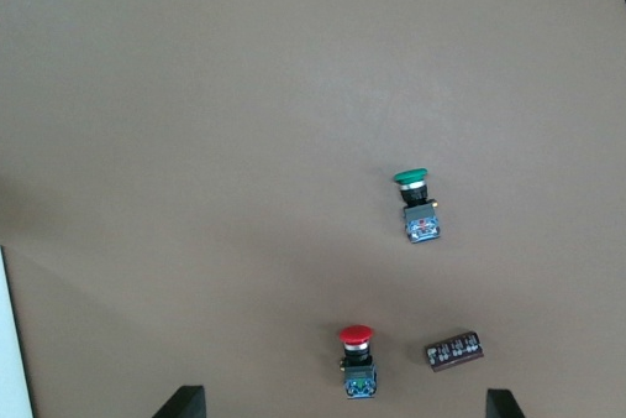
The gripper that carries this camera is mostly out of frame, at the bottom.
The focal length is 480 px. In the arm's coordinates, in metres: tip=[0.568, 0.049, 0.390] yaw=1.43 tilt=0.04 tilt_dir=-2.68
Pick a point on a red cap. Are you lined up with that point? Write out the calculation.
Red cap: at (352, 335)
Spot straight below the gripper: (378, 251)
Offset right in the image ~ -0.030 m
Offset up in the image ~ -0.093 m
Image right, in the arm's axes = (cos(yaw), sin(yaw)) = (cos(1.43), sin(1.43)) = (0.140, 0.990)
Image up, in the arm's axes = (-sin(yaw), cos(yaw)) = (-0.990, 0.140)
Move = offset right * image right + offset up * image up = -0.030 * (0.140, 0.990) + (-0.093) * (-0.990, 0.140) = (0.088, -0.043) m
Target = tip + move = (0.568, 0.049) + (0.088, -0.043) = (0.656, 0.006) m
Length of the move = sqrt(0.088**2 + (-0.043)**2) = 0.098 m
Lined up (within 0.02 m)? 0.098 >= 0.02, so no
